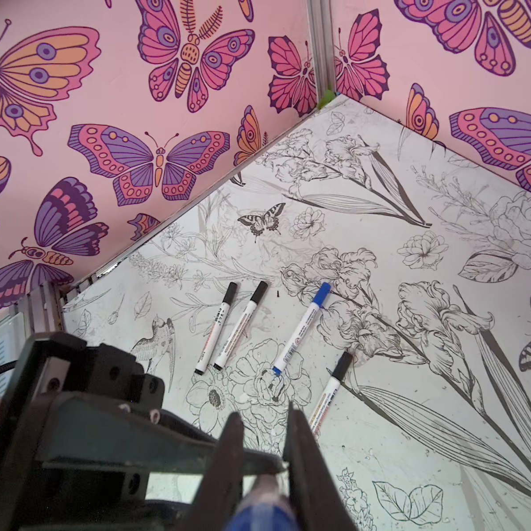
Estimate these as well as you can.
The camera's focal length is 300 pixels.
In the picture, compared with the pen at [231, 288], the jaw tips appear lower.
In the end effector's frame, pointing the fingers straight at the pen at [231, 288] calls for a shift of 45 mm to the left and 166 mm down.
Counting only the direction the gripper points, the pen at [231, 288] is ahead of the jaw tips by 343 mm.
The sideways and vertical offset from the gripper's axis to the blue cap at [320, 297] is 85 mm to the right and 150 mm down.
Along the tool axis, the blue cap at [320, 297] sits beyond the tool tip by 294 mm.
